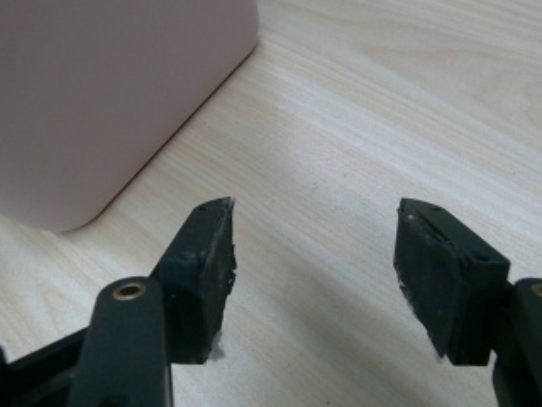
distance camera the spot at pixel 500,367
6.8 cm
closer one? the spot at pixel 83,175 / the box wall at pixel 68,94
The box wall at pixel 68,94
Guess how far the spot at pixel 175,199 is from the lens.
16.0 cm
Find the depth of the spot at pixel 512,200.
13.8 cm
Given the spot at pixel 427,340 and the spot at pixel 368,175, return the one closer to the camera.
The spot at pixel 427,340
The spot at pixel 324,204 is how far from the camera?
14.9 cm
